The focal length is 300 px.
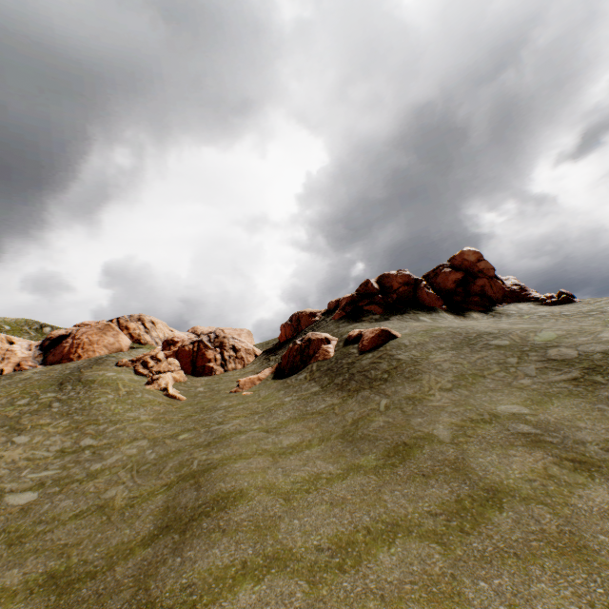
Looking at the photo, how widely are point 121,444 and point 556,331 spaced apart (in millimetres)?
26081

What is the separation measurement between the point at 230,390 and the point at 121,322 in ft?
157

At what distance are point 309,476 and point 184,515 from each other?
409cm

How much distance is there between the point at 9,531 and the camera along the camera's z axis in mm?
10859

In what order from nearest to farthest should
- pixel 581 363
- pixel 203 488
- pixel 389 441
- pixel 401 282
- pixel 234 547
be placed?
pixel 234 547
pixel 203 488
pixel 389 441
pixel 581 363
pixel 401 282

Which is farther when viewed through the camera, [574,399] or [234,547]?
[574,399]

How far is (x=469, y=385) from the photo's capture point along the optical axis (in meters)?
14.8

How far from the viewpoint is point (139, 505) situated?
11.0m

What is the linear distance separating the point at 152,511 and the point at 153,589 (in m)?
4.12

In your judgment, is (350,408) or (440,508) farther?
(350,408)

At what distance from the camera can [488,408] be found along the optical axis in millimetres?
12516

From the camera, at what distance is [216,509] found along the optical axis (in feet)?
29.8

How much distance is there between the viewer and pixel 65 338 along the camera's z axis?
41.2 metres

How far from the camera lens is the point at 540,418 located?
37.0 ft

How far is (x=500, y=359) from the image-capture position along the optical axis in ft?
54.8

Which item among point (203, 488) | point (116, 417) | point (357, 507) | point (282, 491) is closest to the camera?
point (357, 507)

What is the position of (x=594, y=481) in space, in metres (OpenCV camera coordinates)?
(7.68, 4.70, 8.07)

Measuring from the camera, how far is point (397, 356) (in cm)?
1931

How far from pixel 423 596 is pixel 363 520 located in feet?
7.48

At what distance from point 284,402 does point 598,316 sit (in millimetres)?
25088

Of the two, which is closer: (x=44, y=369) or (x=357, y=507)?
(x=357, y=507)

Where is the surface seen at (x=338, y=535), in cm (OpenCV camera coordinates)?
(83, 567, 748)

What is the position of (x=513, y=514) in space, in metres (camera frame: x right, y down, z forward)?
(5.07, 5.10, 7.40)
